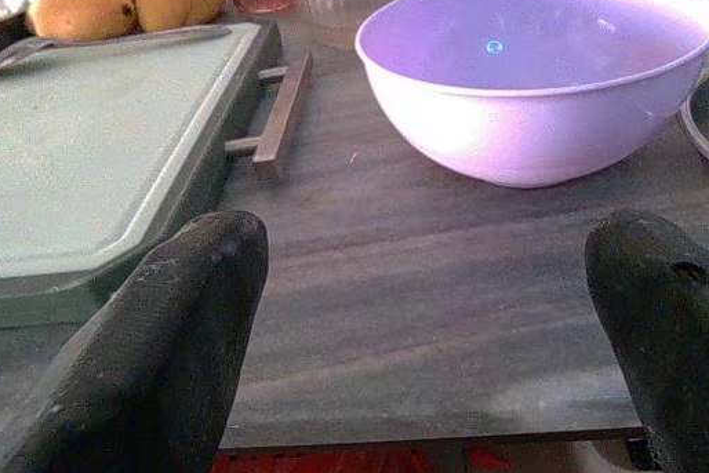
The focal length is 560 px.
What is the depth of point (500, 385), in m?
0.159
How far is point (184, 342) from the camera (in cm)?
6.4
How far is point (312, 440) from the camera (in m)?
0.163
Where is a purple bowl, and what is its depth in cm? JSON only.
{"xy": [528, 79], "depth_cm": 25.8}
